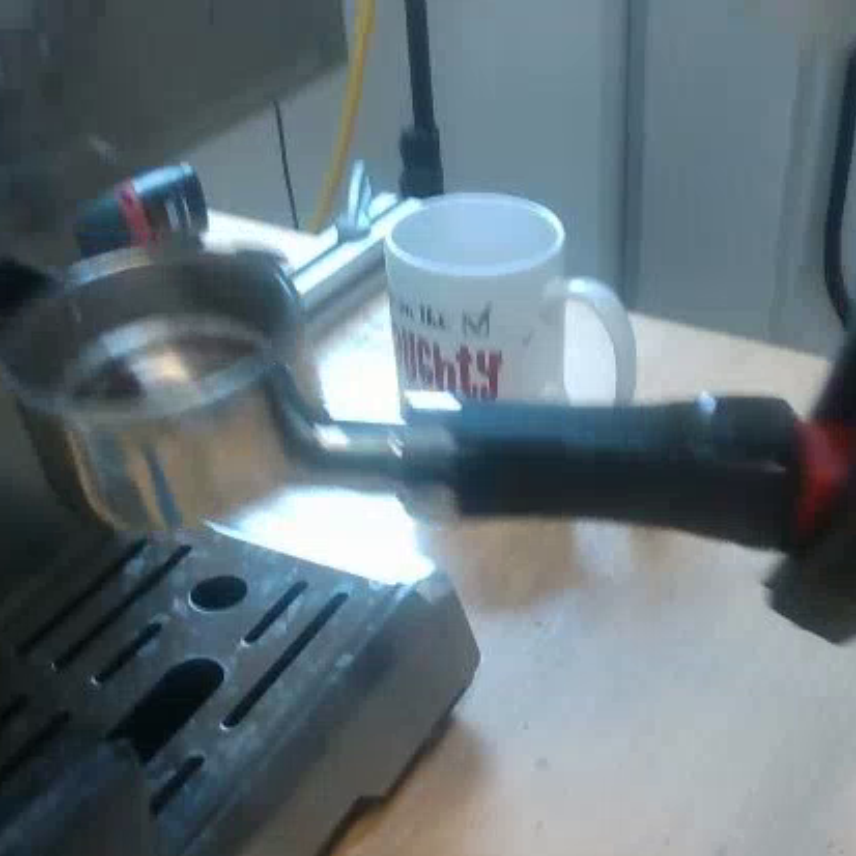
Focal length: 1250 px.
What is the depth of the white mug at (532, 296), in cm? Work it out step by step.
Real size: about 10.1 cm
Endpoints: (389, 295), (615, 298)
Apparent size = sqrt((615 - 389)^2 + (298 - 295)^2) = 226 px
Distance from the camera = focal length * real size / apparent size = 1250 * 10.1 / 226 = 55.9 cm
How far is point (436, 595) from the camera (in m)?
0.427
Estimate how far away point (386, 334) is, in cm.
68.0
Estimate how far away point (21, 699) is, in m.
0.381
